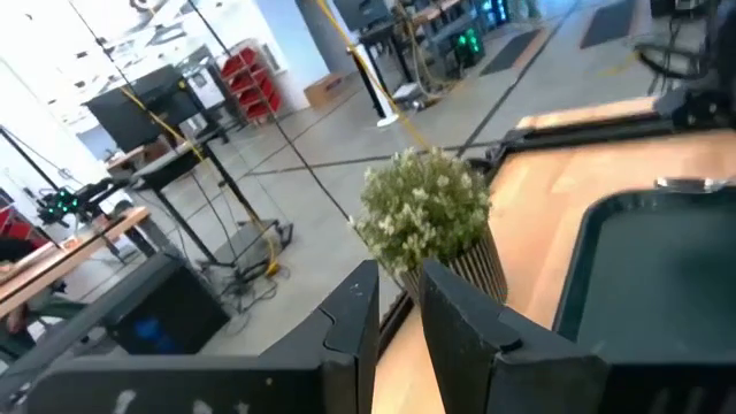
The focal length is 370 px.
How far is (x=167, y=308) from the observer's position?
2.31 meters

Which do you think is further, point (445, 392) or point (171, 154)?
point (171, 154)

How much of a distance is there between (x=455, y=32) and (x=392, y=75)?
1.07 metres

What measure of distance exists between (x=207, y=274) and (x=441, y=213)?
10.762 ft

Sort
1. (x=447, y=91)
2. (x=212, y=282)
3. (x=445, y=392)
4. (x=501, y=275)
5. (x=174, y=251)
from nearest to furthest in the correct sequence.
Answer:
(x=445, y=392)
(x=501, y=275)
(x=174, y=251)
(x=212, y=282)
(x=447, y=91)

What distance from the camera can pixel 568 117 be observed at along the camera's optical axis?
85.2cm

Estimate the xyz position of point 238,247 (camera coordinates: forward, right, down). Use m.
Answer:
(3.288, -1.172, 0.325)

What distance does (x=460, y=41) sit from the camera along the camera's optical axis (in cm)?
515.9

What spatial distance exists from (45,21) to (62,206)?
302.2cm

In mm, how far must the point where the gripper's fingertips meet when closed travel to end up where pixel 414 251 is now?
320

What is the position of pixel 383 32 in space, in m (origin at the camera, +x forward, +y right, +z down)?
(4.835, 0.163, -2.328)

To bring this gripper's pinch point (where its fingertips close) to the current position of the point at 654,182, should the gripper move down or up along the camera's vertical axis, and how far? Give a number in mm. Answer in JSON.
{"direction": "up", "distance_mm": 64}

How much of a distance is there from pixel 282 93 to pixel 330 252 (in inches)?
192.02

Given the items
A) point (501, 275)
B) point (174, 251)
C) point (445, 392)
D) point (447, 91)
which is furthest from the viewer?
point (447, 91)

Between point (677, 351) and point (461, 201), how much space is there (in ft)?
0.85

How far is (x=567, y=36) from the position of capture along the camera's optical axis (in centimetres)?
447.9

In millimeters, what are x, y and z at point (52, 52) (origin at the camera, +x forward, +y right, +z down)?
(4005, -3471, -1730)

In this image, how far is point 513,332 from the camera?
0.06 meters

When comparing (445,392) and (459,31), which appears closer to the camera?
(445,392)

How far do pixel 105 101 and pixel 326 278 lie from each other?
1.89m

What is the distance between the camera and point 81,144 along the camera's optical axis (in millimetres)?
3953

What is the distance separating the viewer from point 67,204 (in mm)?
2356

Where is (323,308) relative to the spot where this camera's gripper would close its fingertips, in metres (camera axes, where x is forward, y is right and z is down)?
(-0.039, -0.019, -0.001)

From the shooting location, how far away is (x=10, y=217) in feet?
8.54

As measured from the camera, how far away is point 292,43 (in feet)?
21.70

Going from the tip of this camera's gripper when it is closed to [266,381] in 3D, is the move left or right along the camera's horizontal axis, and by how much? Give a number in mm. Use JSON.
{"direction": "left", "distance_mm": 20}

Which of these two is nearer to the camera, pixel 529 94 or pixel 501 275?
pixel 501 275
